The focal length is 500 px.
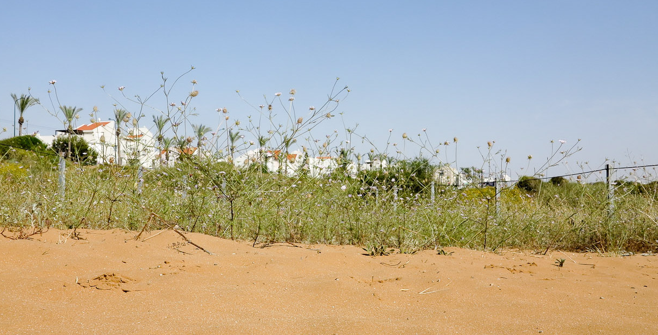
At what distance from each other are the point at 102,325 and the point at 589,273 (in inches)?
109

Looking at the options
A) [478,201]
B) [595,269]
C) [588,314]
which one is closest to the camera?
[588,314]

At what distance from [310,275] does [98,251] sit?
1.30 m

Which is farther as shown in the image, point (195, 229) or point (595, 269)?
point (195, 229)

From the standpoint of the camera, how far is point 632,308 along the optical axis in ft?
7.47

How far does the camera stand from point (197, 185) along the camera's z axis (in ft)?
14.3

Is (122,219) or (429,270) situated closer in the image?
(429,270)

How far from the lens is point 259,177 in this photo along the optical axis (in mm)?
4468

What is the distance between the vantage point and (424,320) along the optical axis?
80.6 inches

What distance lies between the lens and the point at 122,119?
4410 millimetres

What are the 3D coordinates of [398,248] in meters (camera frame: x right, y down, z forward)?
(0.53, 0.61, 3.79)

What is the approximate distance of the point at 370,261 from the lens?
10.5ft

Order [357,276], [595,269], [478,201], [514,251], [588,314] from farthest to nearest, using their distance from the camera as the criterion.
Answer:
1. [478,201]
2. [514,251]
3. [595,269]
4. [357,276]
5. [588,314]

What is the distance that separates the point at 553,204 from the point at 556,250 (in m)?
1.26

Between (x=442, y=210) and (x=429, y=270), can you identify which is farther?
(x=442, y=210)

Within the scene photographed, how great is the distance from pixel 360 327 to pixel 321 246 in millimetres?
1905

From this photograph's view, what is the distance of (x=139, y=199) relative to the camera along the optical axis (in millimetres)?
4455

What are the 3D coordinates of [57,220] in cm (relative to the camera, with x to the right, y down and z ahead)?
(-214, 42, 390)

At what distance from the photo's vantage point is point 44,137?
4937 cm

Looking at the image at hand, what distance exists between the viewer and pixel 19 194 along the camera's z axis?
4627 millimetres

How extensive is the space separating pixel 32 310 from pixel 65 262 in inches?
30.0

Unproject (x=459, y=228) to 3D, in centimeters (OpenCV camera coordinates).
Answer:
(115, 53, 442)

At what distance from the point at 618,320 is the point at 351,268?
1396mm
